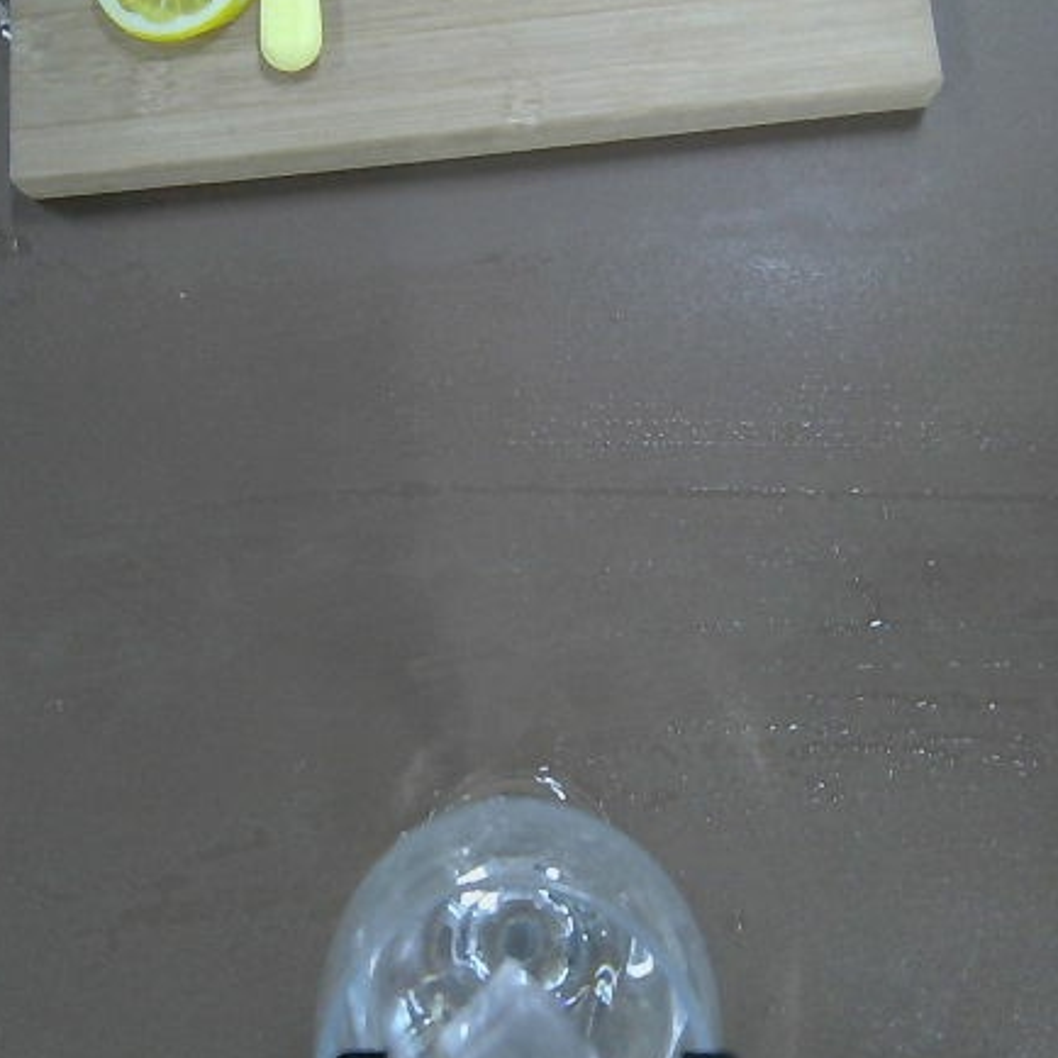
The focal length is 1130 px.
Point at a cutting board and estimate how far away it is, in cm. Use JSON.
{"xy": [486, 35], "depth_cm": 40.1}
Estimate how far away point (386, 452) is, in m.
0.394
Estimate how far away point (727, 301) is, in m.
0.393
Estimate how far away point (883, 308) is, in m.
0.388
